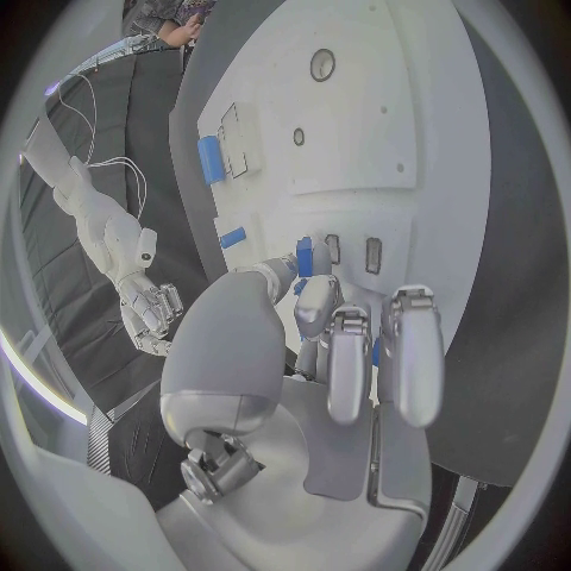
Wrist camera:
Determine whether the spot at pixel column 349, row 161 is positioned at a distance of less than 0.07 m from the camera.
nope
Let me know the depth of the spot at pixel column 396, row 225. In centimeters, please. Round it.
9 cm
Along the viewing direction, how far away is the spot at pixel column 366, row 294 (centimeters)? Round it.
14 cm
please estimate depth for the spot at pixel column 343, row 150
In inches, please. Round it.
4 in
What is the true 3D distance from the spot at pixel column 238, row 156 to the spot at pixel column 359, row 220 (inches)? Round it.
6 in
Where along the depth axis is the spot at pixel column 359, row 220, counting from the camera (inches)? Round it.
4 in
